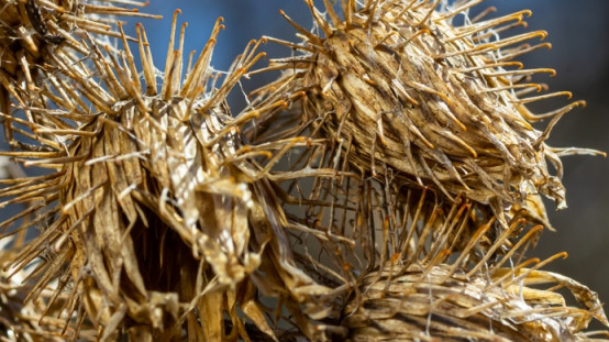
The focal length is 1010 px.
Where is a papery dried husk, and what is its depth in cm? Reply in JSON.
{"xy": [423, 85], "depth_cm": 7.9}
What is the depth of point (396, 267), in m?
0.08
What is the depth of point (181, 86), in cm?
8.1
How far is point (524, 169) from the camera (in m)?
0.08
